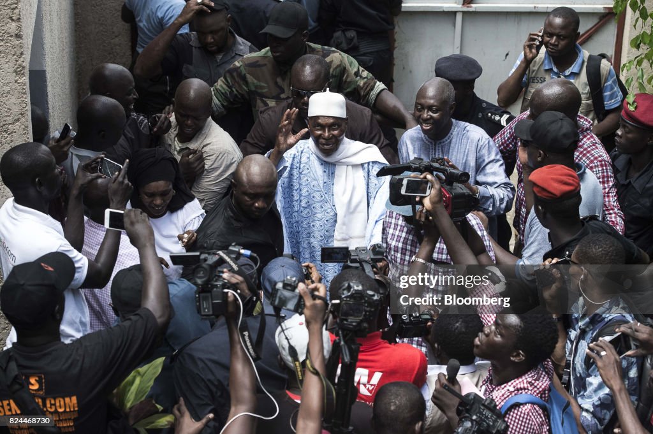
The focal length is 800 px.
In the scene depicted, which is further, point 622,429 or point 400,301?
point 400,301

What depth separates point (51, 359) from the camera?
2926mm

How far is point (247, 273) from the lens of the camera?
3.21m

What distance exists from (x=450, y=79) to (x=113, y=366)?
11.0 ft

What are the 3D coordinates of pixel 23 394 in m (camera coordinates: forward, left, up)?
(2.88, 1.10, -0.64)

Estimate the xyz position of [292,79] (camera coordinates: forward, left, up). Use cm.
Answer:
(514, 22, 89)

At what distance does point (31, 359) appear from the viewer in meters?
2.93

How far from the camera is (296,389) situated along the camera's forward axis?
3.17m

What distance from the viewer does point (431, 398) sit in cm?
321

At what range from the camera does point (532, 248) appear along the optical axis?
4.30 metres

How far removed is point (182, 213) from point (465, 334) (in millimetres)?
1821

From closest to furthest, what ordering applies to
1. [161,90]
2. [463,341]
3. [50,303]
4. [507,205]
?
[50,303] < [463,341] < [507,205] < [161,90]

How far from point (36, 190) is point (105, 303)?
672 mm

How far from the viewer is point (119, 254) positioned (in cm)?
407

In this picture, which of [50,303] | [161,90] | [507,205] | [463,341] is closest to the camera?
[50,303]

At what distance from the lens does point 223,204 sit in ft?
15.1

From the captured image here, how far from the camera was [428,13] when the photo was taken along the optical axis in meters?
7.30

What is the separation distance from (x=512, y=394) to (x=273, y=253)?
1875mm

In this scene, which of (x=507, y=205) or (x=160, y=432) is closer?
(x=160, y=432)

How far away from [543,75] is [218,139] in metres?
2.51

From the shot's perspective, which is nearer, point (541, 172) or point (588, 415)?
point (588, 415)

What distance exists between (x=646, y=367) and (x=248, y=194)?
87.5 inches

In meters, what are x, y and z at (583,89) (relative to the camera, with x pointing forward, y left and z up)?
(5.75, -1.86, 0.92)
